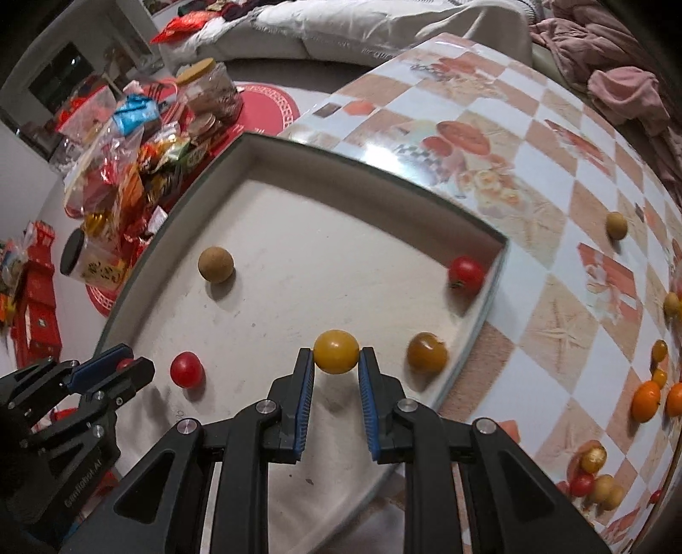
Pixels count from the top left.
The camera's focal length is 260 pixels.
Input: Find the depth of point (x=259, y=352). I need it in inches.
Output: It's about 6.1 inches away.
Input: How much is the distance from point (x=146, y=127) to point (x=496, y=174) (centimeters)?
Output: Just about 75.4 centimeters.
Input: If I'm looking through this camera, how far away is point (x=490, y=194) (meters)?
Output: Point (x=490, y=194) sits about 0.166 meters away.
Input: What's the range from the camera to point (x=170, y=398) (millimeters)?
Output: Maybe 154 millimeters.
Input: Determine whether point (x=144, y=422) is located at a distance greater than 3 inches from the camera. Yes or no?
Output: Yes.
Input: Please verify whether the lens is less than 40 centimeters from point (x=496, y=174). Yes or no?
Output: Yes.
